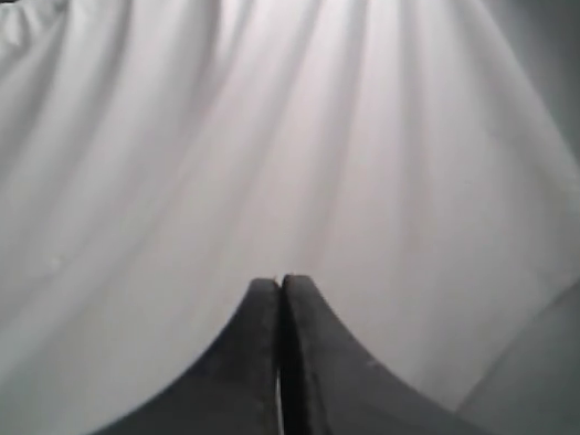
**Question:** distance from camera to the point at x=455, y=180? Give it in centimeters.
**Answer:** 89.0 cm.

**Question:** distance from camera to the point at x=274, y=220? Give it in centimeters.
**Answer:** 84.5 cm.

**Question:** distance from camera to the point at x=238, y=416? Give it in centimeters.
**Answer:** 6.4 cm.

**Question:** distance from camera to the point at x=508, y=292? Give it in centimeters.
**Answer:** 89.3 cm.

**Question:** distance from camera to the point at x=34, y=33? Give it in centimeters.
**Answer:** 82.9 cm.

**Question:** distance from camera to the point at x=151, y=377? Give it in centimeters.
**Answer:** 82.1 cm.

